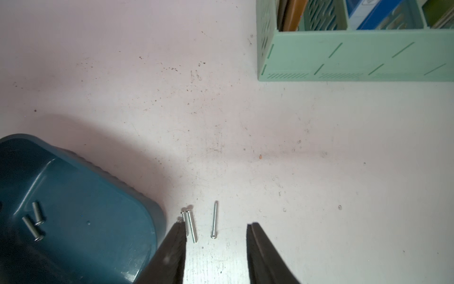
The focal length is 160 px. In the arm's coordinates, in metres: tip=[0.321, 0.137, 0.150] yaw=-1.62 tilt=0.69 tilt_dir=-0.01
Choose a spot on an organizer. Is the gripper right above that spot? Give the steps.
Organizer: at (324, 52)
Going straight down, the gripper lands at: (223, 202)
Gap right in the picture: about 0.130 m
Gap up in the picture: about 0.180 m
Picture right, in the arm's axes = (cos(yaw), sin(yaw)) = (cos(-1.62), sin(-1.62)) = (-0.049, -0.999)
Picture up, in the arm's axes = (-sin(yaw), cos(yaw)) = (0.999, -0.049)
Move = gap right * picture right + gap up * picture up = 0.130 * (-0.049, -0.999) + 0.180 * (0.999, -0.049) = (0.173, -0.139) m
New position = tip + move = (0.321, 0.137) + (0.173, -0.139) = (0.494, -0.002) m
Length of the move = sqrt(0.173^2 + (-0.139)^2) = 0.222 m
Lined up (within 0.02 m)? 0.222 >= 0.02, so no
